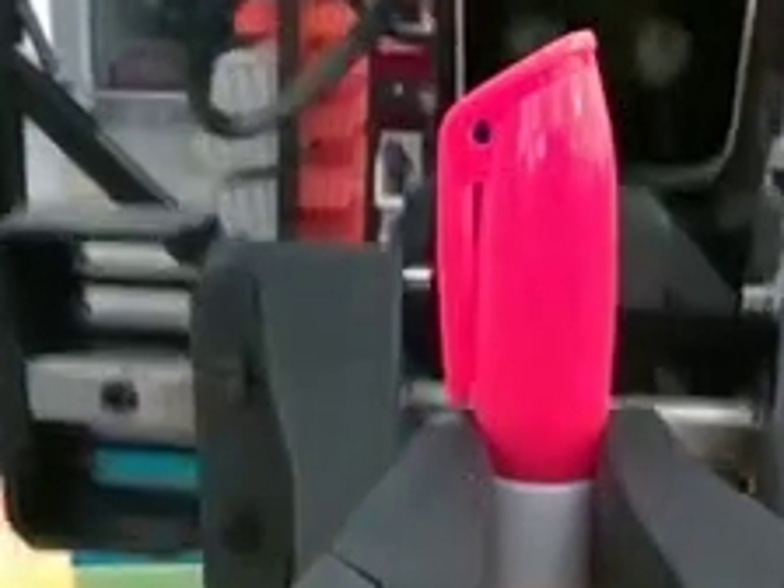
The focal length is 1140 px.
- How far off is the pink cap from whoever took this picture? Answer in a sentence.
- The pink cap lies at roughly 98 mm from the camera.
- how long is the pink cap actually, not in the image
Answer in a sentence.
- The estimated length of the pink cap is 37 mm.
